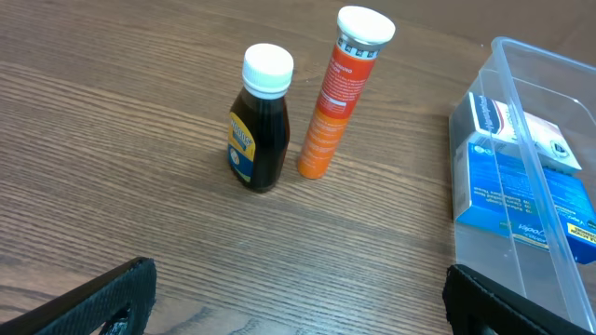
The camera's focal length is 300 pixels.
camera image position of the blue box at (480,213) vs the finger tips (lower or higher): higher
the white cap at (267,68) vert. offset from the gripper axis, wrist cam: 4.8 cm up
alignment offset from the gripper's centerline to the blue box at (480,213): 15.3 cm to the right; 7.2 cm down
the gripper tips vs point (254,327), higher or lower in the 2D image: higher
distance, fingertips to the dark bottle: 12.3 cm
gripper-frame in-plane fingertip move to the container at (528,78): 24.8 cm to the right; 1.7 cm up
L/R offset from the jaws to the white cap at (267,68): 1.7 cm to the left
